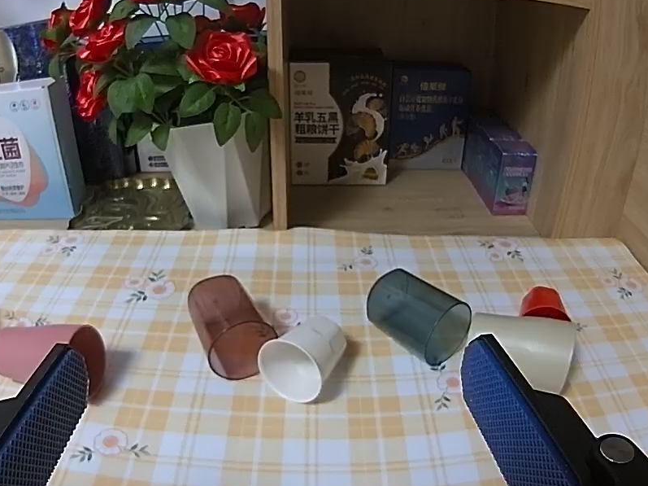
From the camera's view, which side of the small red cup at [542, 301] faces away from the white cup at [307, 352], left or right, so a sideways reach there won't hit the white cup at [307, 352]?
right
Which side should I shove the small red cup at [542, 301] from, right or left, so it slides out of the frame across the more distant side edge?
right
